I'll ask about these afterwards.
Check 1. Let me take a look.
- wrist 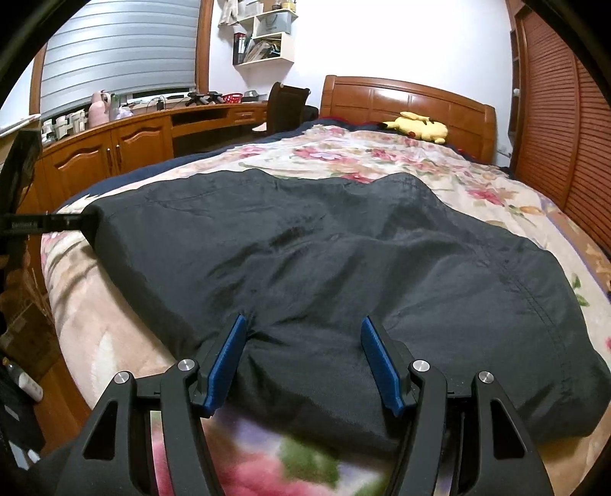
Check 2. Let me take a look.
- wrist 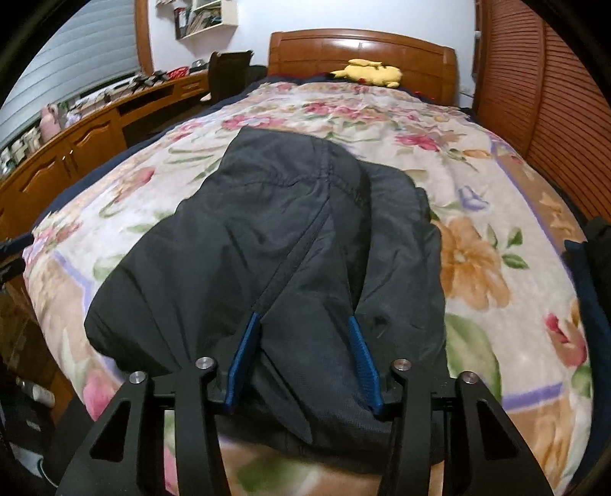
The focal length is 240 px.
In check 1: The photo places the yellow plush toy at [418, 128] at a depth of 128.1 cm.
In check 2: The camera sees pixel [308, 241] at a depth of 14.0 cm.
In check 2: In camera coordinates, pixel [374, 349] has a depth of 8.3 cm.
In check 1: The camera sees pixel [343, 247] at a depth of 16.1 cm.
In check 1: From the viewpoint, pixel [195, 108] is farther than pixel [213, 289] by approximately 98.0 cm.
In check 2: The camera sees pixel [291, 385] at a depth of 9.0 cm.
